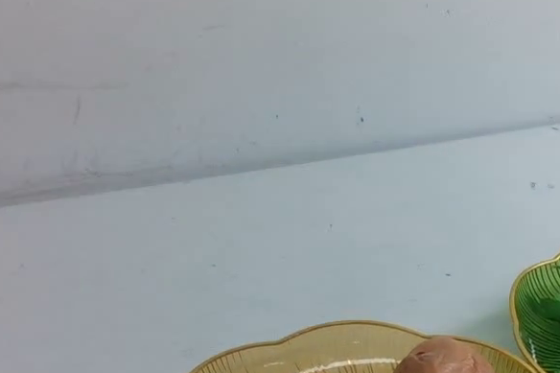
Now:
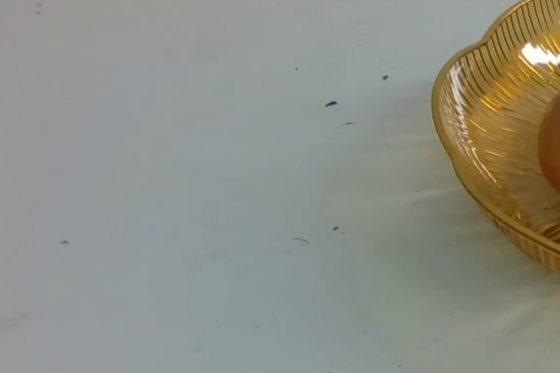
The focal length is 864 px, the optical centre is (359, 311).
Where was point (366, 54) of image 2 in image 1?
out of view
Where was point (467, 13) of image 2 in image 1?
[155, 351]
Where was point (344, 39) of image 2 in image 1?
out of view
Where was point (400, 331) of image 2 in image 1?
out of view
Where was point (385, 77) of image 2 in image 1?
out of view
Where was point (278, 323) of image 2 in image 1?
out of view
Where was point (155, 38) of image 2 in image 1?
out of view
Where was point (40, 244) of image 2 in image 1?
out of view
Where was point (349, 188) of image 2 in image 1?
out of view
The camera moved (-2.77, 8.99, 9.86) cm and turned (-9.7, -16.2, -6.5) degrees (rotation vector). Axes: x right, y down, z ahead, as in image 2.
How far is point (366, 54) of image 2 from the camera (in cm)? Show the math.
Match in image 1: out of view, so can't triangulate
Depth ≈ 46.5 cm
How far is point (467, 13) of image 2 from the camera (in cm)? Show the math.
Match in image 1: (155, 351)
Lens distortion: small
Without the rotation = (155, 351) rotated by (9.7, 16.2, 6.5) degrees = (408, 195)
Shift in y = 195 − 13 = 182 px
Pixels from centre = 195 − 311 = -116 px
Depth = (focal length × move down − pixels from centre × move ahead) / shift = (864 × 8.99 − (-116) × 9.86) / 182 = (7767.36 − (-1143.76)) / 182 = 8911.12 / 182 = 49.0 cm
